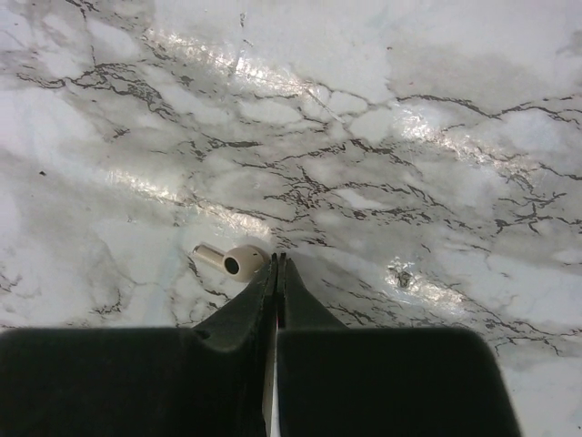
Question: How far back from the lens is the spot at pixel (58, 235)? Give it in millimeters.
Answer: 164 millimeters

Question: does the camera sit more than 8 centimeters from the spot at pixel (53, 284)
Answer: yes

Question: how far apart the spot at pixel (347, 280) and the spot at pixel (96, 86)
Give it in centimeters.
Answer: 13.0 centimeters

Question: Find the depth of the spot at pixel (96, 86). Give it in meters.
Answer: 0.143 meters

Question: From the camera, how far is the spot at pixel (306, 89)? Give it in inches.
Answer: 5.3 inches

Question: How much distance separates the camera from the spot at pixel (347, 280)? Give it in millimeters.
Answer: 152 millimeters

